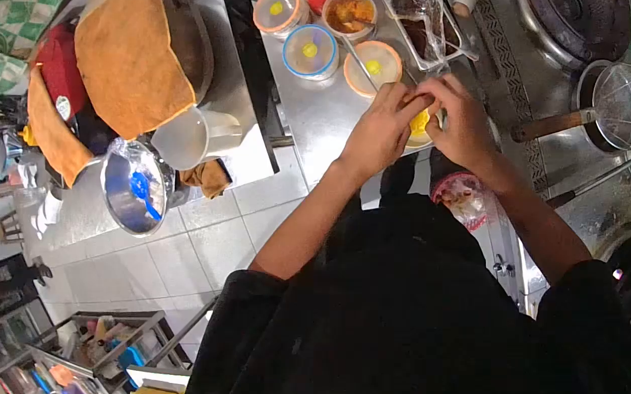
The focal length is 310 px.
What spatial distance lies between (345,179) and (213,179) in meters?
0.344

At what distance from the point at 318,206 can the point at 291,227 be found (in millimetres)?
48

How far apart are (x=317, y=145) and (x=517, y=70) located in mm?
506

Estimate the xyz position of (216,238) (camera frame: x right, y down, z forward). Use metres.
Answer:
(-0.534, 0.229, 1.609)

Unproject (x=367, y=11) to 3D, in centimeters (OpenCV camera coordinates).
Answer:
(9.5, -35.7, 51.6)

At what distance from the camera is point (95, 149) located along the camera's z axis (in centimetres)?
62.1

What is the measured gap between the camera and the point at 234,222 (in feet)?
5.174

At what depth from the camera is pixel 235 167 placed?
668 millimetres

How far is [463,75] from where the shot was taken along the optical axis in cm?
53.9

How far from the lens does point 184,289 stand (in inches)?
68.15

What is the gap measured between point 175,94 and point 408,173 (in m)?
1.084

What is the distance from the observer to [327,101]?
0.600 m

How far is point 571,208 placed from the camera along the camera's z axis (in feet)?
1.996

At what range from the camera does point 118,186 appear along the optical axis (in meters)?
0.687

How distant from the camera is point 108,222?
0.786 meters

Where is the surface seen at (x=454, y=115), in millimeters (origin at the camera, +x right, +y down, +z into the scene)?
(189, -109, 382)
